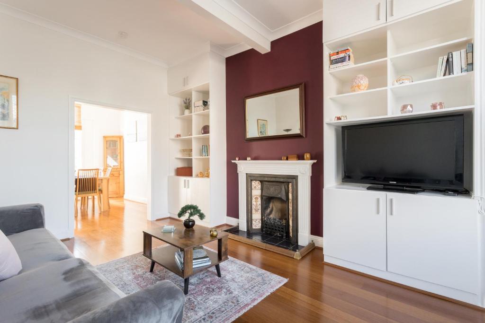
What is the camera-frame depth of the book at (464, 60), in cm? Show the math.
Edges: (463, 49), (464, 72)
Real size across the line of sight ~ 19.4 cm
Size in pixels = sqrt((464 - 463)**2 + (72 - 49)**2) = 23 px
Focal length ~ 240 px
Depth = focal length * real size / size in pixels = 240 * 19.4 / 23 = 202.4 cm
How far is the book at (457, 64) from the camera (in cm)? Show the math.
Edges: (456, 51), (457, 74)
Real size across the line of sight ~ 19.6 cm
Size in pixels = sqrt((457 - 456)**2 + (74 - 51)**2) = 23 px
Depth = focal length * real size / size in pixels = 240 * 19.6 / 23 = 204.5 cm
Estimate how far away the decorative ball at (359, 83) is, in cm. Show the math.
Edges: (351, 83), (368, 83)
Real size across the line of sight ~ 18.8 cm
Size in pixels = 368 - 351 = 17 px
Depth = focal length * real size / size in pixels = 240 * 18.8 / 17 = 265.4 cm
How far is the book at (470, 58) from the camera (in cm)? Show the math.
Edges: (469, 43), (469, 71)
Real size across the line of sight ~ 23.1 cm
Size in pixels = 71 - 43 = 28 px
Depth = focal length * real size / size in pixels = 240 * 23.1 / 28 = 198.0 cm
